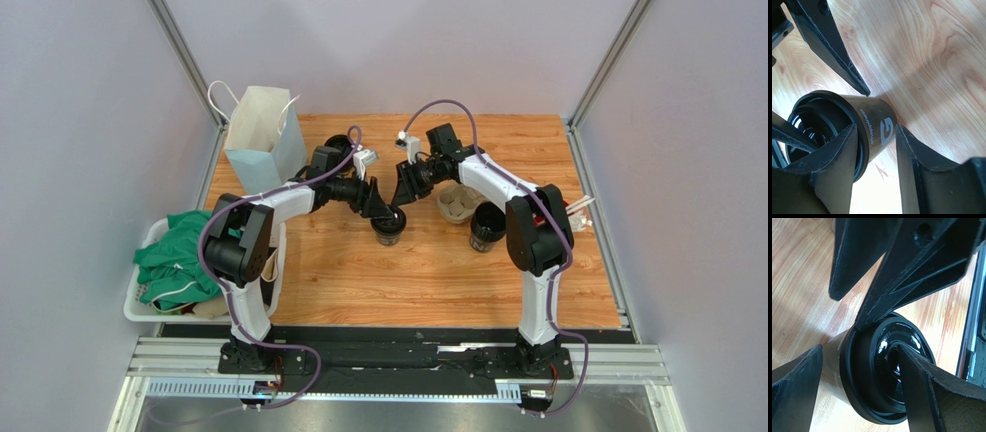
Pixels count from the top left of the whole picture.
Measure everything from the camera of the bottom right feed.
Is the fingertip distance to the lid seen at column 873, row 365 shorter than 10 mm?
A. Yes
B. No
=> B
